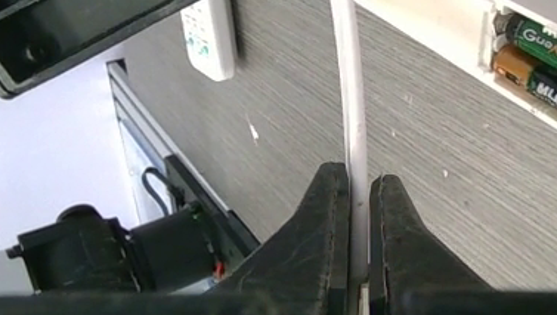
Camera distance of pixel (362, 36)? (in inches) 10.8 inches.
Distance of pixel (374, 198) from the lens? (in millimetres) 118 millimetres.
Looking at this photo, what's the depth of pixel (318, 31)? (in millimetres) 309 millimetres.
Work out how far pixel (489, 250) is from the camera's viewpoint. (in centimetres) 24.1 centimetres.
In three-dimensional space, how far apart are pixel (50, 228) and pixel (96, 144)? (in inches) 13.3 inches.
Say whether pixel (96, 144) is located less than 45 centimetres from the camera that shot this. No.
